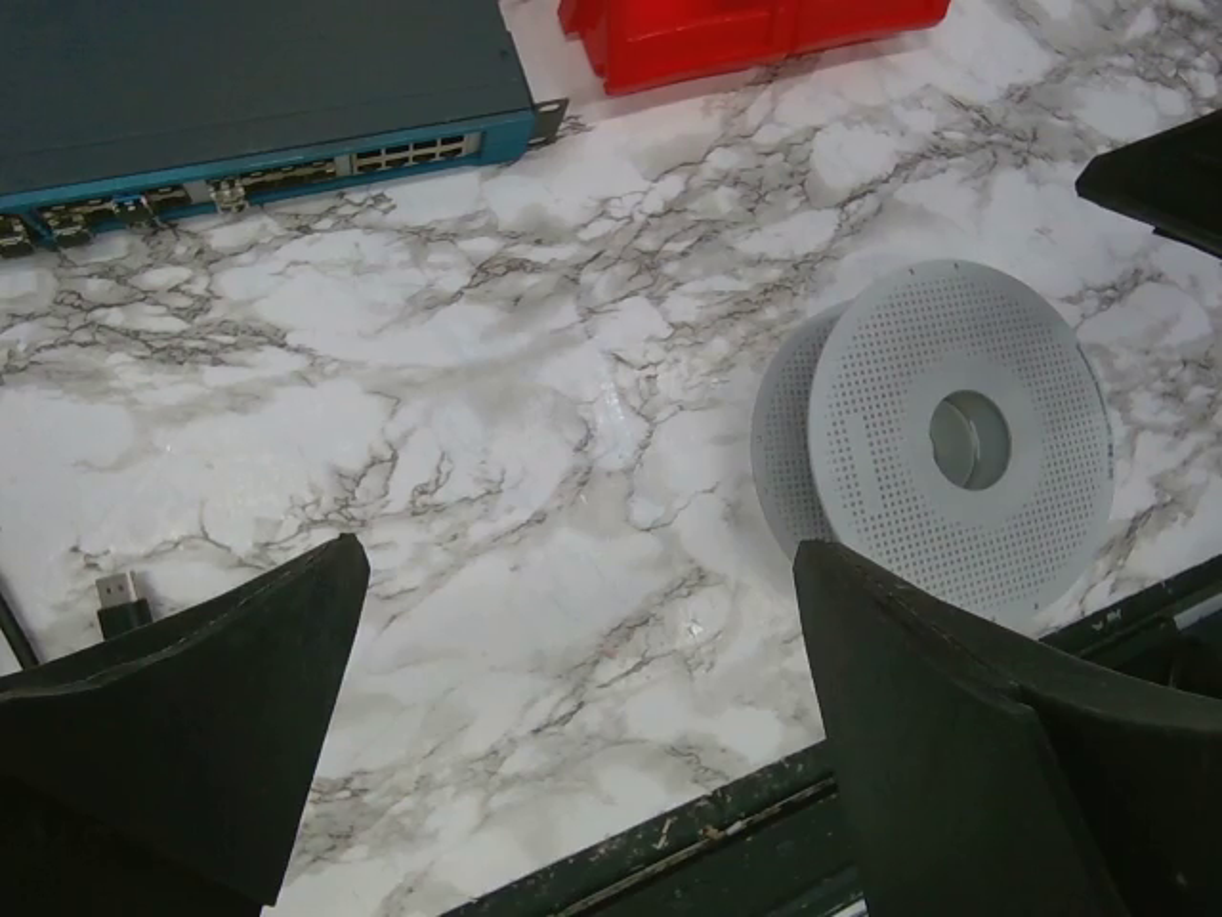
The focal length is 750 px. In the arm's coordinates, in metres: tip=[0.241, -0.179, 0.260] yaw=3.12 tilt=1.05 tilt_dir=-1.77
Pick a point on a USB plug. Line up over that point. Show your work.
USB plug: pixel (119, 597)
Where the gripper would land: (463, 572)
Offset right in the image ≈ -0.152 m
Offset up in the image ≈ -0.012 m
Image right, in the arm's axes = (cos(yaw), sin(yaw)) = (cos(3.12), sin(3.12)) = (-1.000, 0.022)
Image up, in the arm's axes = (-sin(yaw), cos(yaw)) = (-0.022, -1.000)
Move = offset right × image right + offset up × image up = -0.152 × (-1.000, 0.022) + (-0.012) × (-0.022, -1.000) = (0.152, 0.009) m
Goal = tip + move = (0.241, -0.179) + (0.152, 0.009) = (0.393, -0.170) m
Length of the move = √(0.152² + 0.009²) = 0.152 m
Lined up before moving (within 0.02 m)? 0.152 ≥ 0.02, so no
